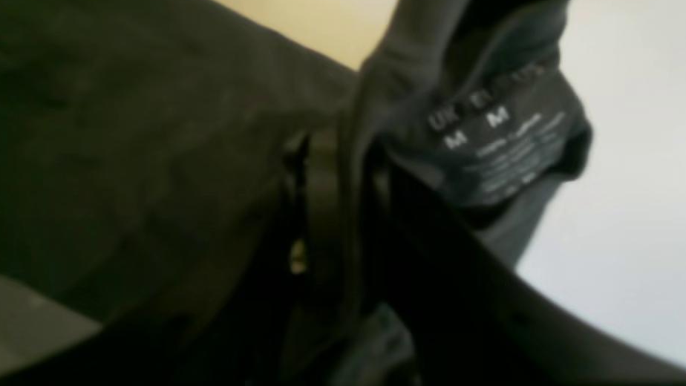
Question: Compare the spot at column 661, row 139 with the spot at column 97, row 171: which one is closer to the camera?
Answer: The spot at column 97, row 171

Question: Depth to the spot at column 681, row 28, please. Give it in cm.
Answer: 23.7 centimetres

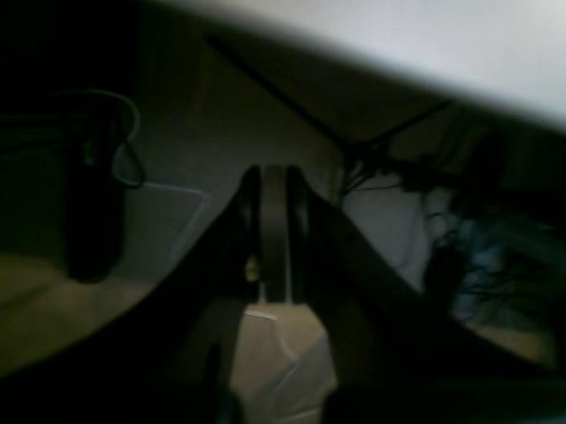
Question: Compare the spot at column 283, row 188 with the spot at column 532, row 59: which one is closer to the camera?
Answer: The spot at column 283, row 188

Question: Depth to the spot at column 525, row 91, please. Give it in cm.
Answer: 11.9 centimetres

